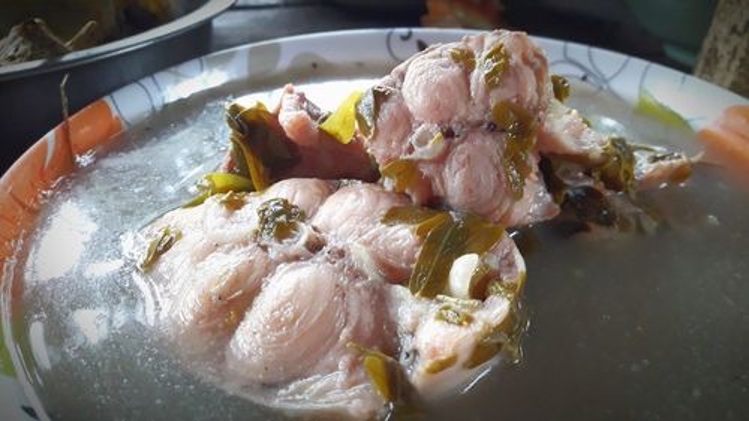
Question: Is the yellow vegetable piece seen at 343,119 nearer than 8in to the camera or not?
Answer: No.

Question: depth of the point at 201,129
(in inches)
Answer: Looks like 14.5in.

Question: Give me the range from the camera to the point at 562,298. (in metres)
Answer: 0.302m.

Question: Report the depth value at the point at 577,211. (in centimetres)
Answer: Depth: 33.6cm.

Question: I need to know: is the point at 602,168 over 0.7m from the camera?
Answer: No.

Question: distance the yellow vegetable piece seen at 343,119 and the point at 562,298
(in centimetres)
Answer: The distance is about 8.3cm.

